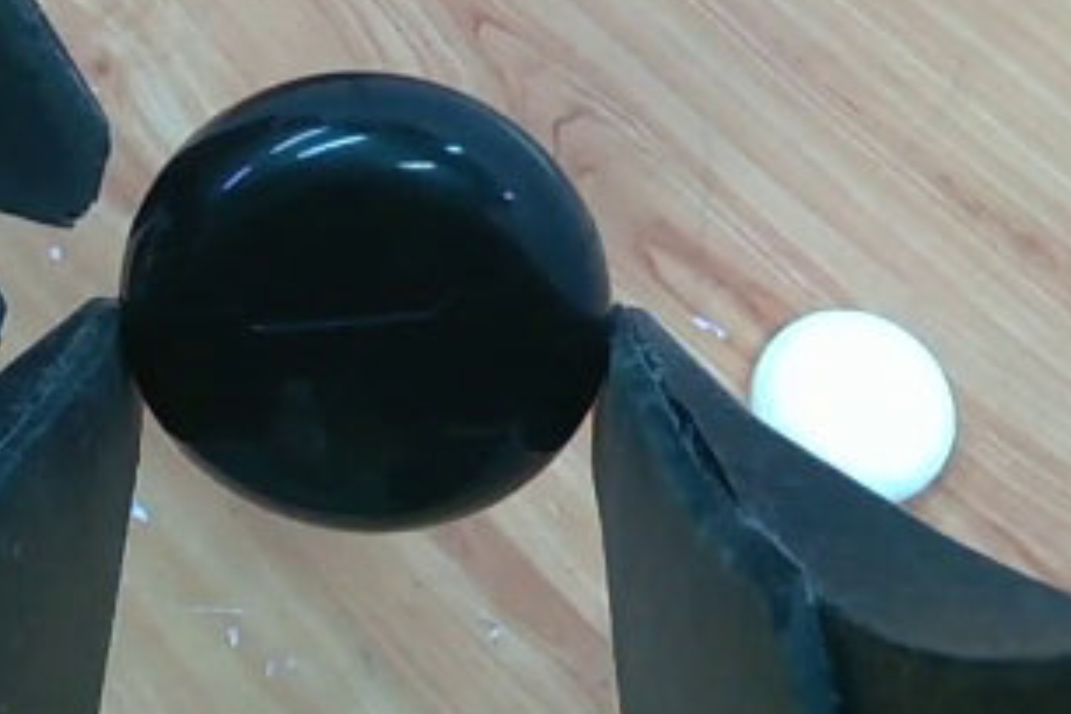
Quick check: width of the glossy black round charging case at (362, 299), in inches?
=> 2 in.
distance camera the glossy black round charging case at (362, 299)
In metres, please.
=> 0.13 m.
